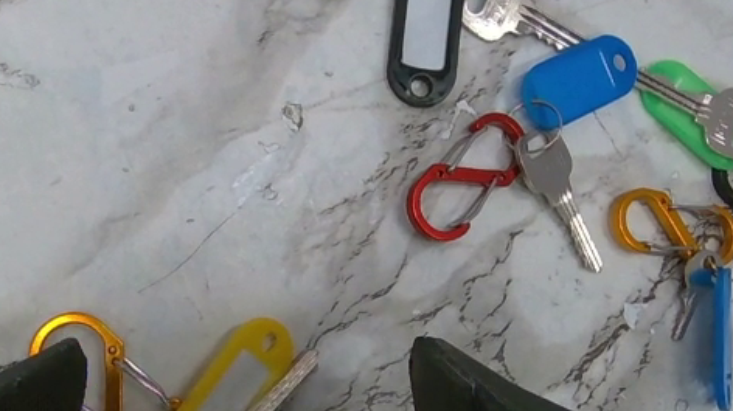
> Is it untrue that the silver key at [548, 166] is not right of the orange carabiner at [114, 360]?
yes
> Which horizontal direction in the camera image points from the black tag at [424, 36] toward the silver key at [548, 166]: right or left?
right
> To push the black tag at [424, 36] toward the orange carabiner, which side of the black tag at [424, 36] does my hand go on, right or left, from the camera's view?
right
